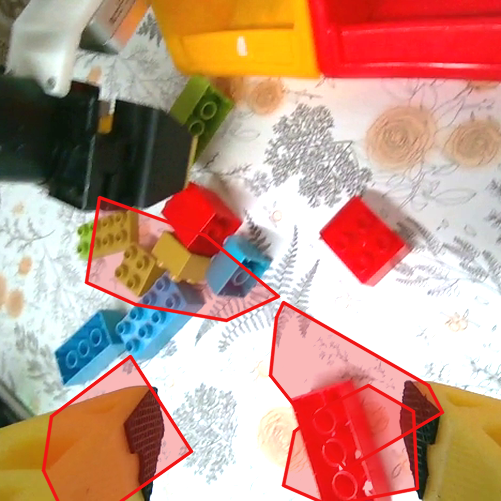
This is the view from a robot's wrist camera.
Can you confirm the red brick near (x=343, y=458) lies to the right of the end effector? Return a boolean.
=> True
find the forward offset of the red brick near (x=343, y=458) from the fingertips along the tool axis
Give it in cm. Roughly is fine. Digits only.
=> 8
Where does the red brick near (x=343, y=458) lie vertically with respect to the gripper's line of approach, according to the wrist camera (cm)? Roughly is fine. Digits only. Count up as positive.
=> -12
